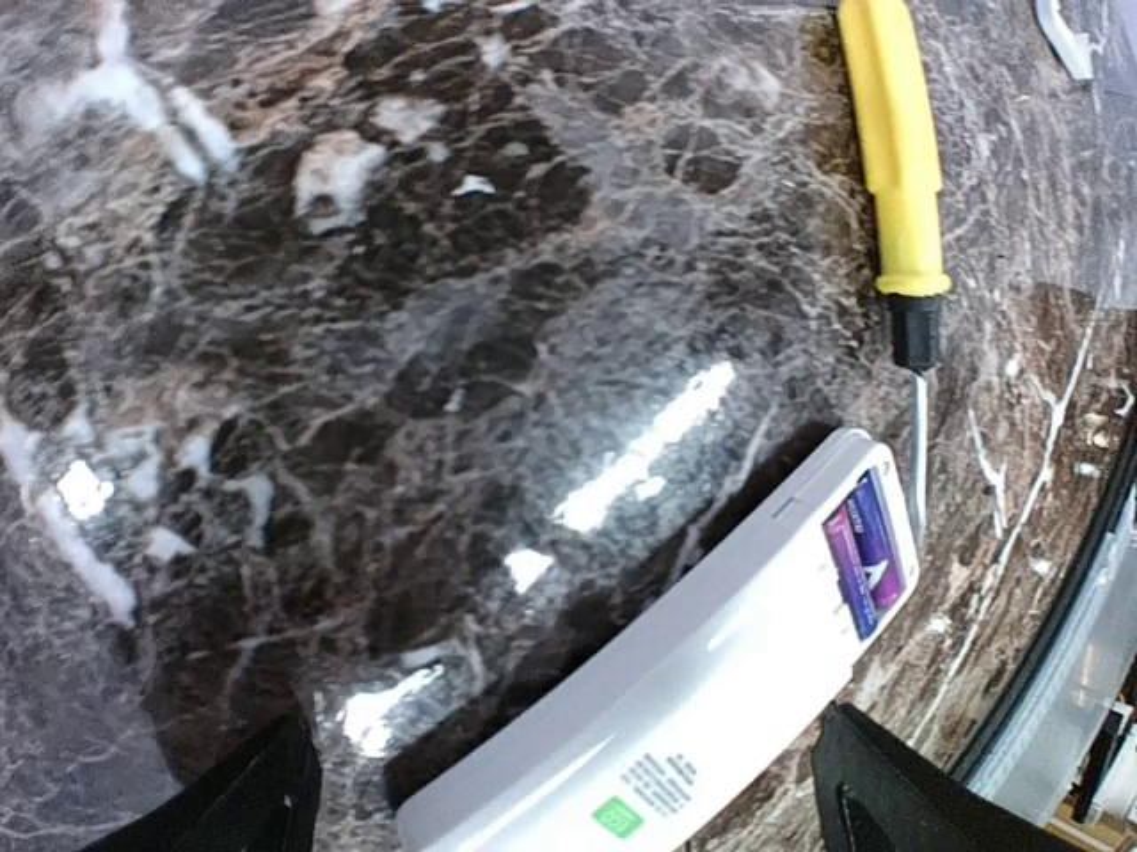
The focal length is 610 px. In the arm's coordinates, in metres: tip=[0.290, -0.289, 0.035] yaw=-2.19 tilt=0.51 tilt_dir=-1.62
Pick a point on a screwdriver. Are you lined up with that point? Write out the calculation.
Screwdriver: at (878, 31)
Spot straight below the gripper: (533, 706)
Gap right in the picture: about 0.092 m
Gap up in the picture: about 0.145 m
Picture right, in the arm's axes = (cos(yaw), sin(yaw)) = (cos(-2.19), sin(-2.19)) = (-0.580, -0.814)
Picture up, in the arm's axes = (-sin(yaw), cos(yaw)) = (0.814, -0.580)
Move = gap right * picture right + gap up * picture up = 0.092 * (-0.580, -0.814) + 0.145 * (0.814, -0.580) = (0.065, -0.159) m
Goal = tip + move = (0.290, -0.289) + (0.065, -0.159) = (0.355, -0.448) m
Distance to move = sqrt(0.065^2 + (-0.159)^2) = 0.172 m
Lined up (within 0.02 m)? 0.172 >= 0.02, so no
